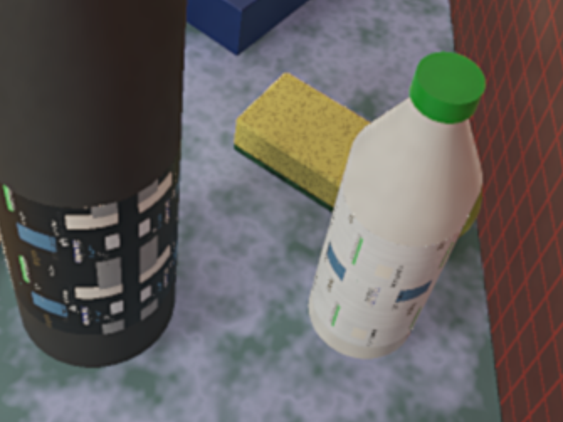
**Question:** How far is the sponge at (299, 138) from where the picture was taken?
1. 0.173 m
2. 0.383 m
3. 0.571 m
4. 0.257 m
**Answer:** 3

**Question:** Distance from camera: which is greater, the bottle at (74, 81) or the surface at (395, 222)?
1. the surface at (395, 222)
2. the bottle at (74, 81)
**Answer:** 1

**Question:** How far is the bottle at (74, 81) to the sponge at (299, 138)?
1. 0.271 m
2. 1.030 m
3. 0.528 m
4. 2.009 m
**Answer:** 1

